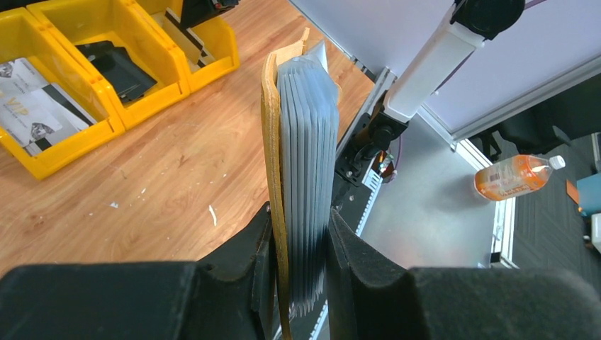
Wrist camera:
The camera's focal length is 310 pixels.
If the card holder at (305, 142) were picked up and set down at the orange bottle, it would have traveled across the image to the right.
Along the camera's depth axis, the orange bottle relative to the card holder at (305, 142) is farther.
